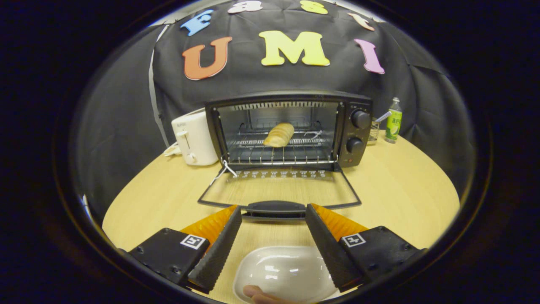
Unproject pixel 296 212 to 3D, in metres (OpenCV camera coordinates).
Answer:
(0.030, 0.084, 0.170)

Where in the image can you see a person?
[257, 294]

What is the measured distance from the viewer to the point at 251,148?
0.352 meters

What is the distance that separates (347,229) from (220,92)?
0.745 metres

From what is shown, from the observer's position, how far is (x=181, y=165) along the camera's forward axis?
38.2 centimetres

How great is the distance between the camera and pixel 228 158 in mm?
297

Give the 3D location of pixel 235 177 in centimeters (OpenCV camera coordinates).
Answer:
(-8.9, 5.5, 31.1)

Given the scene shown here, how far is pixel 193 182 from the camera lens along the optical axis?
0.987 ft

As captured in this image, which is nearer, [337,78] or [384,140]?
[384,140]

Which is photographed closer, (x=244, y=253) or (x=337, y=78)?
(x=244, y=253)

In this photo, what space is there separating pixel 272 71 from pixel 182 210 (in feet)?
2.311

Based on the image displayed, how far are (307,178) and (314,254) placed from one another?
18.7cm

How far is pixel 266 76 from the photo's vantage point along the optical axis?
553 millimetres

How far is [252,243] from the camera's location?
0.164 m

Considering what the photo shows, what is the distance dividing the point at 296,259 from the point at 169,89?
0.994 m

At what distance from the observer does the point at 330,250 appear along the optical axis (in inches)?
2.65

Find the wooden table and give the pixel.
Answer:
[400,194]

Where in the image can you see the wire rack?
(280, 154)

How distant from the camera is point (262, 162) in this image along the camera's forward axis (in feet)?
0.965

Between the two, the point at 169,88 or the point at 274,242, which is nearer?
the point at 274,242
